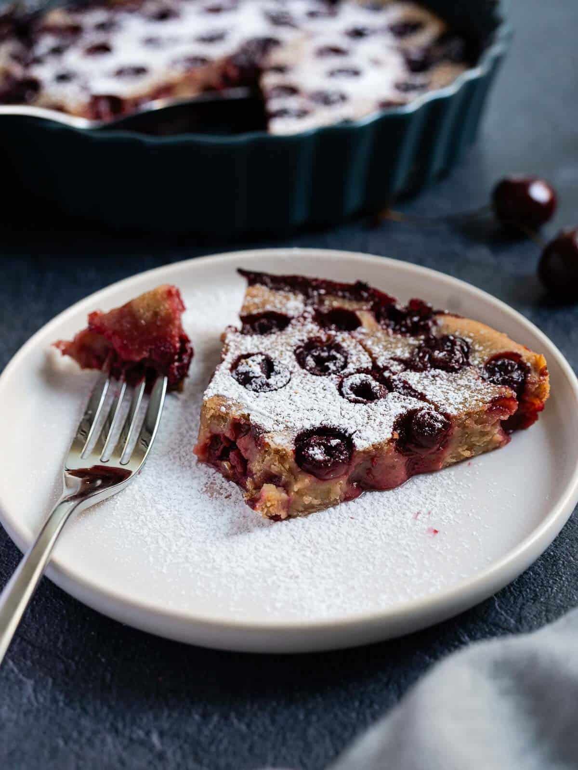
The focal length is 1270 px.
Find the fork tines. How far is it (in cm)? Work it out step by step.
Position in the image: (111, 420)
Edges: (69, 466), (161, 376)
Apparent size = sqrt((161 - 69)^2 + (466 - 376)^2) = 129 px
Physical size ≈ 4.2 cm
Distance = focal length * physical size / apparent size = 1270 * 4.2 / 129 = 41.3 cm
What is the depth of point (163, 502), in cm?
39.5
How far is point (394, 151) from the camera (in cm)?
54.5
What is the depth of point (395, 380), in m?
0.416
